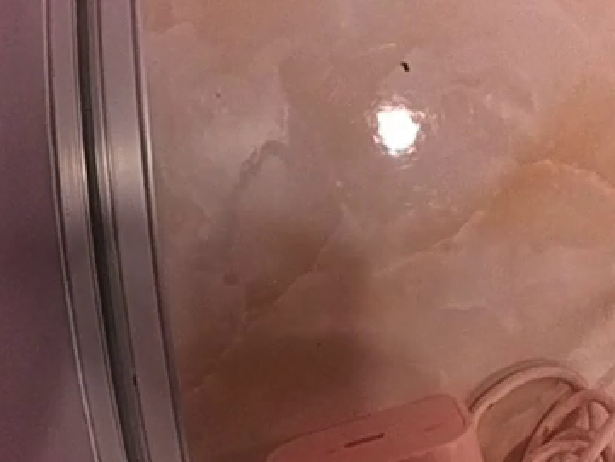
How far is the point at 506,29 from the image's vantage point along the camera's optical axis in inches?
4.84

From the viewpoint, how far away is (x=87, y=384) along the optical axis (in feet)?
0.443

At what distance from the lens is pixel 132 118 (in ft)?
0.427

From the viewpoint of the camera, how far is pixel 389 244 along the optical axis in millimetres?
125

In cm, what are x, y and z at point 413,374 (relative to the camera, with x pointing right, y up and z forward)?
(2.3, -3.0, 12.5)

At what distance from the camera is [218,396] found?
0.419 feet

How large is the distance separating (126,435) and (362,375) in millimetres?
59

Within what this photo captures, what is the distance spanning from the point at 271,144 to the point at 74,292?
0.190 feet

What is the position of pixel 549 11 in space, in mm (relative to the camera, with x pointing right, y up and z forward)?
(54, 50, 122)

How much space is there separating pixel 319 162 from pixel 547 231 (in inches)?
2.01

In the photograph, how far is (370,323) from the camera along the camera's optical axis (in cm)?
12.6

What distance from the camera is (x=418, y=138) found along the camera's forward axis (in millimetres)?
124

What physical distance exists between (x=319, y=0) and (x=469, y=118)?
41mm

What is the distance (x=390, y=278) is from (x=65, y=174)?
0.257ft

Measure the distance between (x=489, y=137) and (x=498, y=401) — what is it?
0.057m

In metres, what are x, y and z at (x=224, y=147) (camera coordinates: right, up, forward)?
(-0.018, 0.018, 0.127)

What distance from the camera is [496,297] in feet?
0.407

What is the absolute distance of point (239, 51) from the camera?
0.126 m
